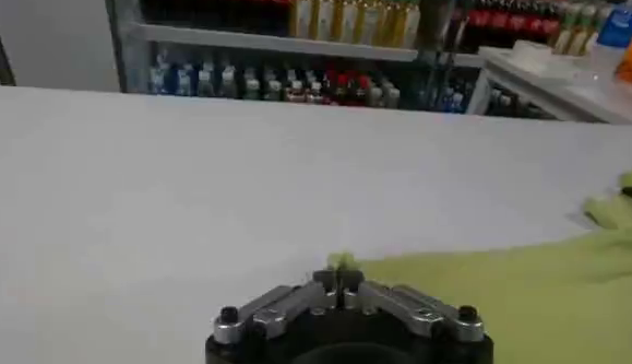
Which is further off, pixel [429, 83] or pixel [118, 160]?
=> pixel [429, 83]
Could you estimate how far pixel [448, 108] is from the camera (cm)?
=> 134.4
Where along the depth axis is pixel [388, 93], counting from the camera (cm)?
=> 129.6
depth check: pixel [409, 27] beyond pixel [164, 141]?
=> Yes
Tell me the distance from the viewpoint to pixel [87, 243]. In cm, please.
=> 24.3
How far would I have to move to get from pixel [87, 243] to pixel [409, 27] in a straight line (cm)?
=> 118.3
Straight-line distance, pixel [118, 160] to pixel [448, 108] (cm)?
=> 124.2
